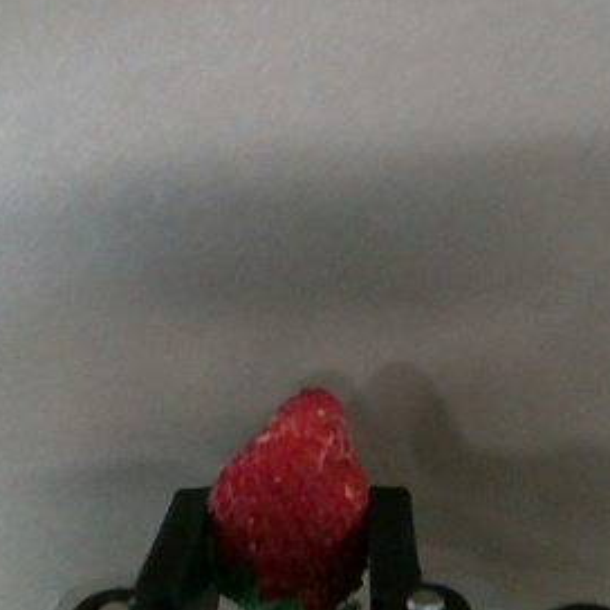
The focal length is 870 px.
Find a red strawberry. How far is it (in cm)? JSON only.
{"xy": [290, 496], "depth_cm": 14.0}
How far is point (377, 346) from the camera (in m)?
0.164
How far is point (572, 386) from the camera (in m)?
0.151
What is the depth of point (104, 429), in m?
0.191
